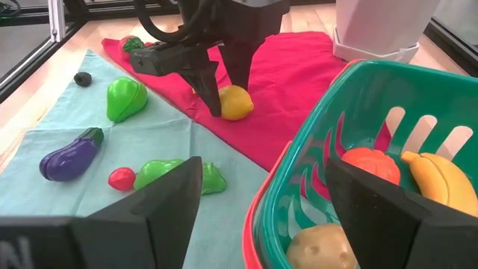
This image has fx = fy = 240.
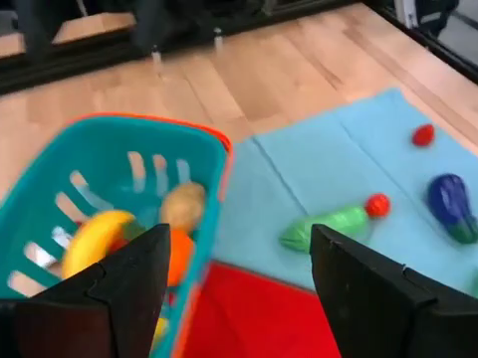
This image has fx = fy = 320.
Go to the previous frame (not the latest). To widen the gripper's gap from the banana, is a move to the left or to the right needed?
Left
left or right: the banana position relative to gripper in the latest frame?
Left
